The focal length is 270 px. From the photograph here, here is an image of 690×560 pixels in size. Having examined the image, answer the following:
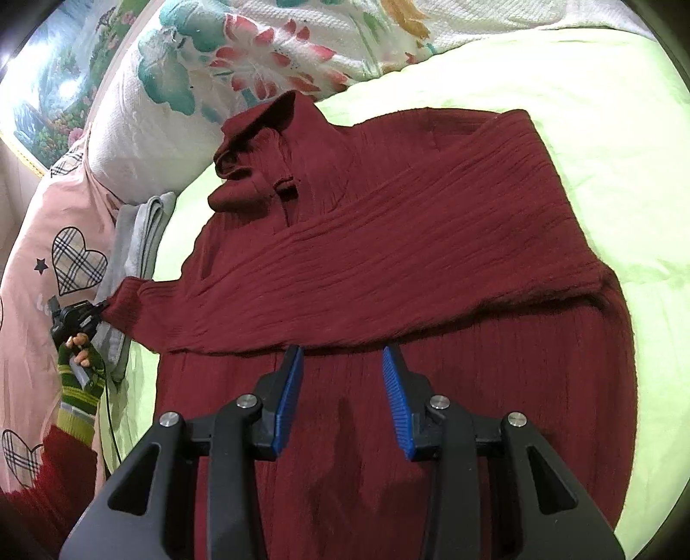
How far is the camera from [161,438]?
0.06 m

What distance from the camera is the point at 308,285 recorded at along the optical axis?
0.22 metres

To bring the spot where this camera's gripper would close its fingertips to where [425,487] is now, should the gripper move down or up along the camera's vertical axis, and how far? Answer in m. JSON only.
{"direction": "down", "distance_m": 0.072}

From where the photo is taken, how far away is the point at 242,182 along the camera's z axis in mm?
303

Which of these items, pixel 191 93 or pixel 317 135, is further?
pixel 191 93

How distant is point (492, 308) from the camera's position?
12.8 centimetres

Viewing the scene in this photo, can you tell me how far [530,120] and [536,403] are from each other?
20.8cm

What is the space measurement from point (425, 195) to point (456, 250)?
0.190 ft

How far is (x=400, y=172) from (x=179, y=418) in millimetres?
228

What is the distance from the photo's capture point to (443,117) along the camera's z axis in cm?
19.7

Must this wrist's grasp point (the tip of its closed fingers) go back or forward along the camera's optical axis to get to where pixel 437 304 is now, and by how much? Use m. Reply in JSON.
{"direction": "forward", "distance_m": 0.021}

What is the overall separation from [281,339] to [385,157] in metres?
0.19

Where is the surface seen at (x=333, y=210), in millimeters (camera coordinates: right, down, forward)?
(-7, -71, 248)

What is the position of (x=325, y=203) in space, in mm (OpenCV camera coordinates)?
(-15, -79, 254)

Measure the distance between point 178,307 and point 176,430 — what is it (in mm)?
329

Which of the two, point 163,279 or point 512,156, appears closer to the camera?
point 512,156

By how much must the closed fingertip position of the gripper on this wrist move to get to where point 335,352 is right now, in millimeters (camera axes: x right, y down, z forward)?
(-5, 11, 50)

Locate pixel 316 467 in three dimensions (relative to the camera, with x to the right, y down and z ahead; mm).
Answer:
(-16, 121, 144)

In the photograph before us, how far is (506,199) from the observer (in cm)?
14.2

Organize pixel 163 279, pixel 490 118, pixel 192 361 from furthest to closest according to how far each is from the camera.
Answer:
1. pixel 163 279
2. pixel 192 361
3. pixel 490 118

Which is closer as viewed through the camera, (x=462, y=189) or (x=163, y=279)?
(x=462, y=189)

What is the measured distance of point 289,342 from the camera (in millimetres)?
202

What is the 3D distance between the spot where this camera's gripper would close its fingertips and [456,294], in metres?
0.07

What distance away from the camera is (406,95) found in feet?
0.83

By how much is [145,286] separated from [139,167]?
351mm

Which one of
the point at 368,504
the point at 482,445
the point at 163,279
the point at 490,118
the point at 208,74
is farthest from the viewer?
the point at 163,279

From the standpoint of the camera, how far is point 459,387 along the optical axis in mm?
124
